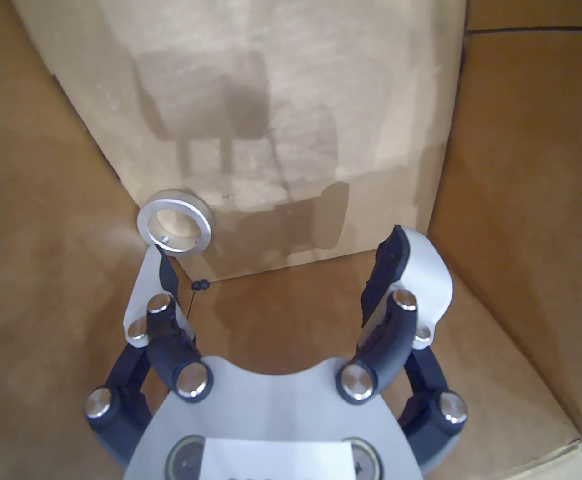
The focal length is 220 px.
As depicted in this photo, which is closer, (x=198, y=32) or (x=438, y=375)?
(x=438, y=375)

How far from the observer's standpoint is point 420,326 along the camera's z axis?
0.231 feet

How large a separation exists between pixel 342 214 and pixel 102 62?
16.4cm

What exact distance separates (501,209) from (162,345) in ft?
0.549

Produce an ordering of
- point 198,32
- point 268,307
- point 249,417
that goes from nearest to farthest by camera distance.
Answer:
point 249,417 < point 198,32 < point 268,307

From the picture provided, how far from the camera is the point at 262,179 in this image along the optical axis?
14.1 centimetres

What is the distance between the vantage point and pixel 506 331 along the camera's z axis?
11.2 centimetres

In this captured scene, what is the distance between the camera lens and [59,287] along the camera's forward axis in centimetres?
8.9

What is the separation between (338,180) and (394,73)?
0.215 feet

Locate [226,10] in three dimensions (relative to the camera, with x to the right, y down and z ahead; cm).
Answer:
(-2.4, -9.9, 9.0)

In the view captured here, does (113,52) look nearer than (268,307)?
Yes

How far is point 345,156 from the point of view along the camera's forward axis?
13.5 cm

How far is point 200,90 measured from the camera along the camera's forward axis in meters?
0.110

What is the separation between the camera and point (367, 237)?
0.177 meters

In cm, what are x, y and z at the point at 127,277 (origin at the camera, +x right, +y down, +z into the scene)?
(-9.4, 2.9, 13.0)

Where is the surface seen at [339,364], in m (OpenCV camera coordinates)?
(0.016, 0.038, 0.059)

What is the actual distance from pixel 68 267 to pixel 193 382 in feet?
0.293

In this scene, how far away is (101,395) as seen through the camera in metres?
0.061

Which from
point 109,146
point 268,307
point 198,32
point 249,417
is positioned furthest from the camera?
point 268,307

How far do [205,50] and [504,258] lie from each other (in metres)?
0.191

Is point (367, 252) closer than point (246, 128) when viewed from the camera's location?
No

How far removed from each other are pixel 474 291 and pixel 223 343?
174 mm

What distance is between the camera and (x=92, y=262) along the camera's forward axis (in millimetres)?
109
